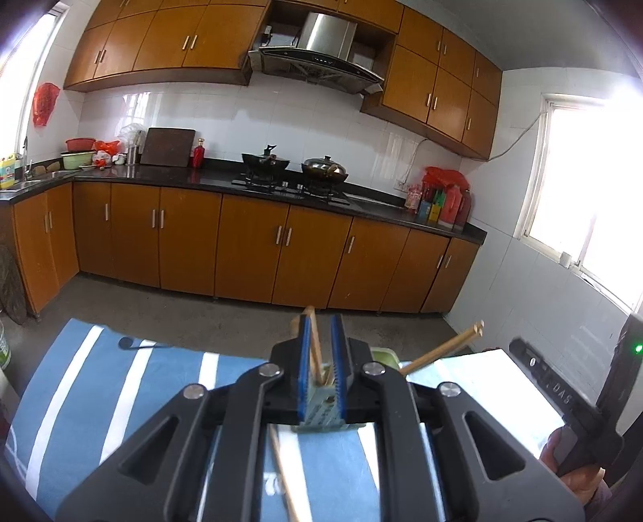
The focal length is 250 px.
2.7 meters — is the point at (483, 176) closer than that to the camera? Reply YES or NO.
YES
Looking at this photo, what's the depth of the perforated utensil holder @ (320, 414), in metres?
0.30 meters
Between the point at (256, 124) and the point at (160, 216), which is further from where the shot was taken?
the point at (256, 124)
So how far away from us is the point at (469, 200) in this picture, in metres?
1.81 meters
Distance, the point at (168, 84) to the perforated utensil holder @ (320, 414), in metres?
2.23 meters
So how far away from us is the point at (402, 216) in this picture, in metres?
1.69 meters
